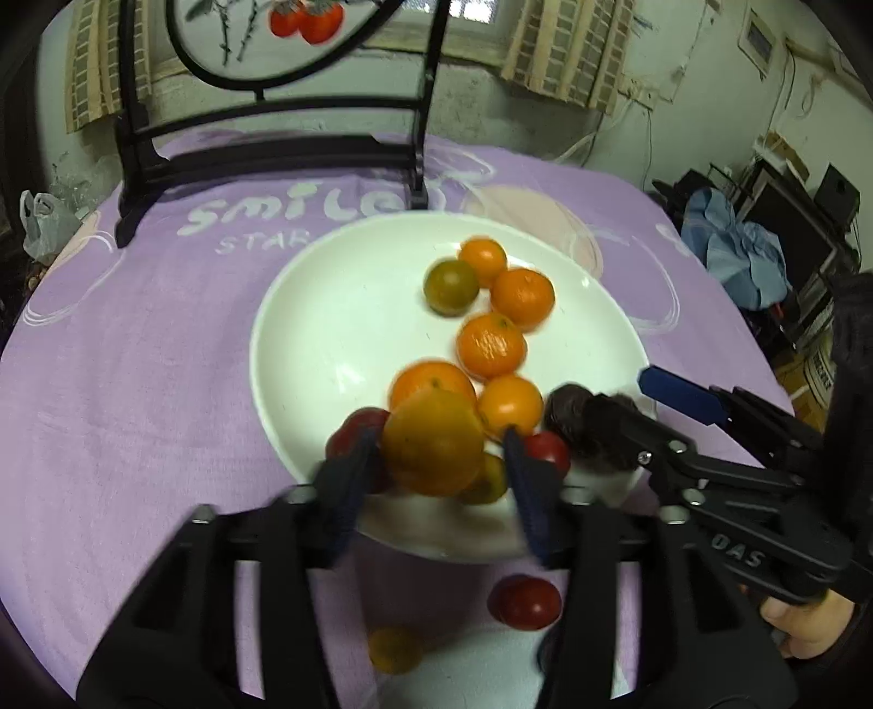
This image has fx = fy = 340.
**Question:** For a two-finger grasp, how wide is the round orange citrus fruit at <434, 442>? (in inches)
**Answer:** Roughly 1.3 in

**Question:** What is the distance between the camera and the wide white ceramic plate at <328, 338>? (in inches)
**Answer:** Roughly 8.0 in

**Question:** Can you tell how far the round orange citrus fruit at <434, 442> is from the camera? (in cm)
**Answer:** Roughly 9.5 cm

